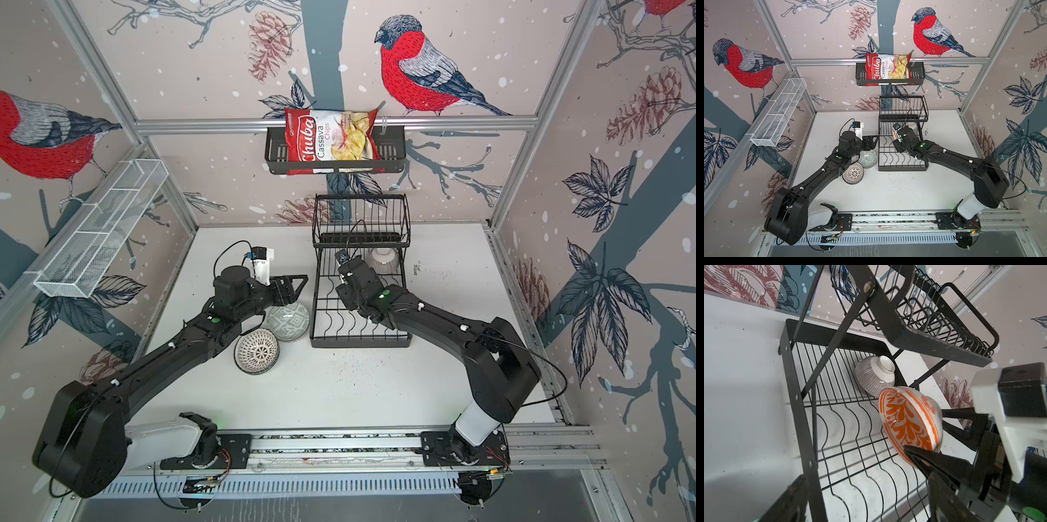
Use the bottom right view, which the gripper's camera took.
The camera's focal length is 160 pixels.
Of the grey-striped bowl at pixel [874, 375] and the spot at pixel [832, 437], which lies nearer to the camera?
the spot at pixel [832, 437]
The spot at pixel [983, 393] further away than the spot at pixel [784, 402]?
nope
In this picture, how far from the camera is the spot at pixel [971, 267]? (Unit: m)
0.586 m
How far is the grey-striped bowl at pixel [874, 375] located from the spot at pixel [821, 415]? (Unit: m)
0.143 m
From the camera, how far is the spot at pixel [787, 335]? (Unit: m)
0.282 m
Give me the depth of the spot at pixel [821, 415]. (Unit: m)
0.320 m
